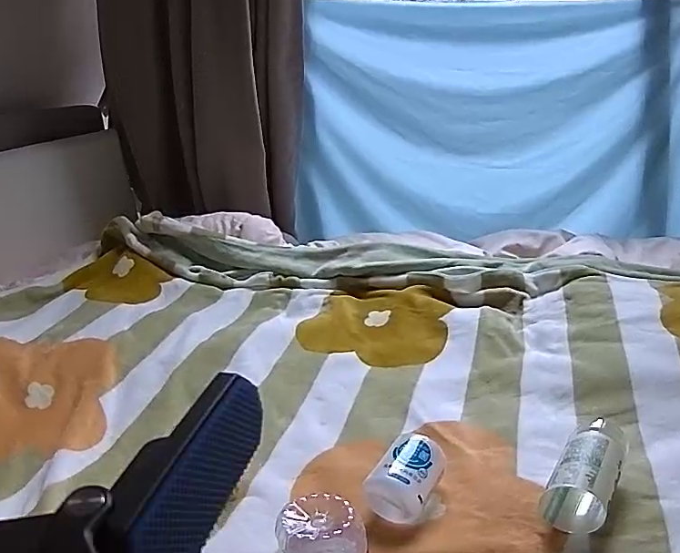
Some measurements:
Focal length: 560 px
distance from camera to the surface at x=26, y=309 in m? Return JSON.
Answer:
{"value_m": 0.89}
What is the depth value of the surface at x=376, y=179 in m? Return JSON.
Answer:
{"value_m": 1.45}
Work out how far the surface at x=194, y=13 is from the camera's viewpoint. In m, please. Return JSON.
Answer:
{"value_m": 1.22}
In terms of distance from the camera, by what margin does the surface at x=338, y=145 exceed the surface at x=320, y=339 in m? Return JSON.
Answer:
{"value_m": 0.59}
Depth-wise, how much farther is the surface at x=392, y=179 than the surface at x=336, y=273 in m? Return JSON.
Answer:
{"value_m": 0.40}
